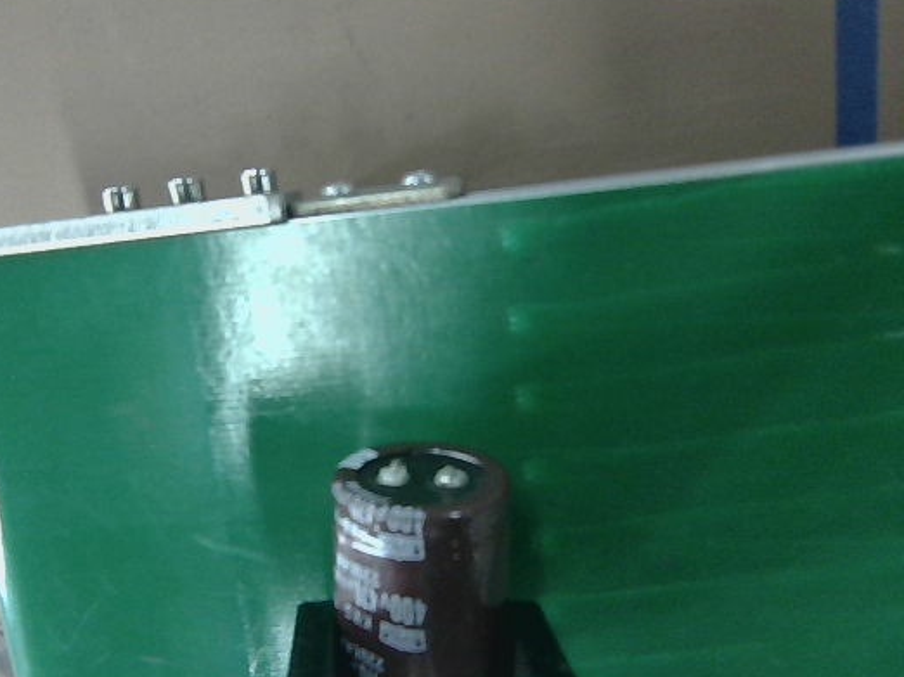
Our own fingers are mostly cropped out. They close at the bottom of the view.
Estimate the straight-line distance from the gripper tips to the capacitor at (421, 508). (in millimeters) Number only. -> 44
